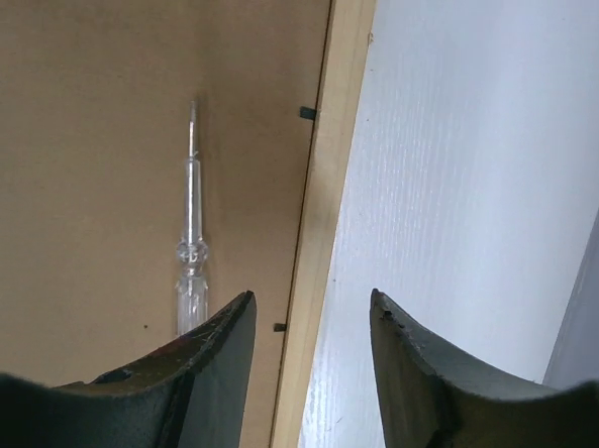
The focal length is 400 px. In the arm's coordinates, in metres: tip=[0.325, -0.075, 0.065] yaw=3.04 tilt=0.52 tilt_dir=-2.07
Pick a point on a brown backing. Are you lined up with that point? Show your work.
Brown backing: pixel (102, 78)
Spot straight below the gripper: (294, 253)
Gap right in the image ≈ -0.068 m
Gap up in the image ≈ 0.077 m
Image right, in the arm's axes = (cos(yaw), sin(yaw)) = (cos(3.04), sin(3.04)) = (-0.995, 0.101)
Image up, in the arm's axes = (-sin(yaw), cos(yaw)) = (-0.101, -0.995)
Move = gap right * image right + gap up * image up = -0.068 * (-0.995, 0.101) + 0.077 * (-0.101, -0.995) = (0.060, -0.083) m
Target = tip + move = (0.325, -0.075) + (0.060, -0.083) = (0.385, -0.158) m
Length of the move = sqrt(0.060^2 + (-0.083)^2) = 0.102 m
Lined up (within 0.02 m)? 0.102 >= 0.02, so no
